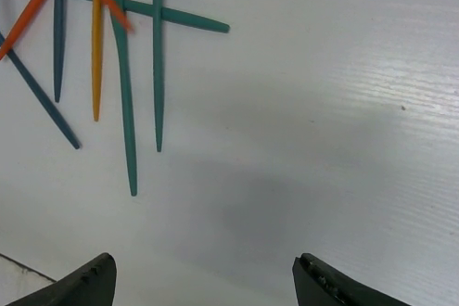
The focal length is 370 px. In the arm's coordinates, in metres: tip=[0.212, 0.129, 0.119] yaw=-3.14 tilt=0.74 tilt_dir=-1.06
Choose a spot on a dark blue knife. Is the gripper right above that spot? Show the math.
Dark blue knife: at (29, 78)
Going straight down, the gripper lands at: (281, 200)
Error right in the picture ≈ -0.237 m
Error up in the picture ≈ 0.100 m
Picture right, in the arm's axes = (cos(yaw), sin(yaw)) = (cos(-3.14), sin(-3.14)) = (-1.000, -0.002)
Picture up, in the arm's axes = (-sin(yaw), cos(yaw)) = (0.002, -1.000)
Move = error right * picture right + error up * picture up = -0.237 * (-1.000, -0.002) + 0.100 * (0.002, -1.000) = (0.237, -0.100) m
Target = tip + move = (0.212, 0.129) + (0.237, -0.100) = (0.449, 0.029) m
Length of the move = sqrt(0.237^2 + (-0.100)^2) = 0.257 m
Lined up (within 0.02 m)? 0.257 >= 0.02, so no
